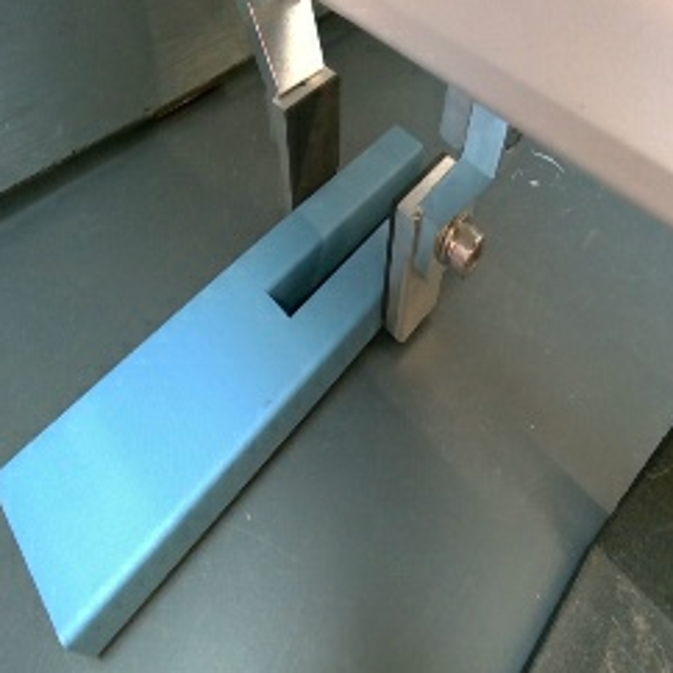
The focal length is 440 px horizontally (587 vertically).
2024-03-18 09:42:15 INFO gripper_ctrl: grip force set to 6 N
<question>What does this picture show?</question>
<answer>A robot gripper's two metal fingers are positioned around the slotted end of a blue block lying on a dark grey surface.</answer>
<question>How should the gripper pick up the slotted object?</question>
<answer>Close the fingers evenly on its outer sides, gently enough not to squeeze the slot shut.</answer>
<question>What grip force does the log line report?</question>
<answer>6 N</answer>
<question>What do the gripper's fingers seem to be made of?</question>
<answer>They seem to be made of metal.</answer>
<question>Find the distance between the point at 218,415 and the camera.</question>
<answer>4.6 in</answer>
